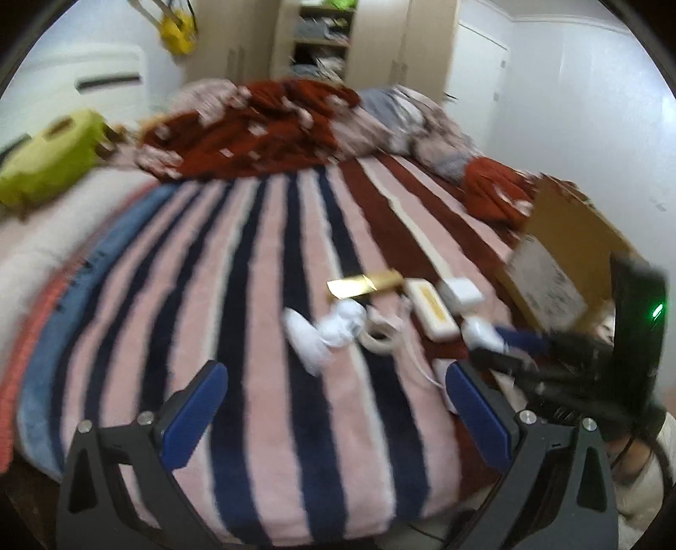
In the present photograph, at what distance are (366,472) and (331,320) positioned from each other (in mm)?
146

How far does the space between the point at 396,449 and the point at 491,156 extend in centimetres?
335.2

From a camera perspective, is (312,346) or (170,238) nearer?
(312,346)

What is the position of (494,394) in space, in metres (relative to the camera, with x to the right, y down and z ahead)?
(0.060, 0.041, 0.079)

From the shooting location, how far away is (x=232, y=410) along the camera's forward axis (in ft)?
0.594

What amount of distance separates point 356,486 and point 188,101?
1090mm

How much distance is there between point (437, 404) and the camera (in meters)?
0.205

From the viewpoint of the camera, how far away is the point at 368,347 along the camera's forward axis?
23.7cm

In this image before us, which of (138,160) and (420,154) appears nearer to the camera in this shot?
(138,160)

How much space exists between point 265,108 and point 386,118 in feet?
1.486

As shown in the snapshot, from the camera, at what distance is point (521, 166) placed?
6.561 feet

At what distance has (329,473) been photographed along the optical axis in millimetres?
160

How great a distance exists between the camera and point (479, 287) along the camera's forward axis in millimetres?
327

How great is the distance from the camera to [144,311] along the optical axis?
231 millimetres

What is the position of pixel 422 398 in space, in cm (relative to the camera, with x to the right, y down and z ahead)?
(7.6, 10.0, 20.9)

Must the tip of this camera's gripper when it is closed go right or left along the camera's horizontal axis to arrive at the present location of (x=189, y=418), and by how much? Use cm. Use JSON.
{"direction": "left", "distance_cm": 5.2}

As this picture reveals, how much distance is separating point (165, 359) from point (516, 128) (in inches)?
128.13

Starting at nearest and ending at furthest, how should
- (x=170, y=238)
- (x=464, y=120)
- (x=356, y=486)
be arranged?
(x=356, y=486)
(x=170, y=238)
(x=464, y=120)

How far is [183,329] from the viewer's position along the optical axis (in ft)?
0.746

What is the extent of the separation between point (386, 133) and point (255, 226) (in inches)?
23.50

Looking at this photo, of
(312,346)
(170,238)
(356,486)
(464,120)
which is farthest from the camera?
(464,120)

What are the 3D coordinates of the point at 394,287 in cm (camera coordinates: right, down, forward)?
(6.9, 0.2, 30.8)

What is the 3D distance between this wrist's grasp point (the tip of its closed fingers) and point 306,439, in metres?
0.097

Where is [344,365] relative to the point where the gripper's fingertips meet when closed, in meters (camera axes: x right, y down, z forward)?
(0.007, 0.036, 0.096)

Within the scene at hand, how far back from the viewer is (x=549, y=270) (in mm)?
243

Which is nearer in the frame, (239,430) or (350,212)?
(239,430)

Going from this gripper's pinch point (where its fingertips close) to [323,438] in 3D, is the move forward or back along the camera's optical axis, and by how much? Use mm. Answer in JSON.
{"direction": "forward", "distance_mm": 47}
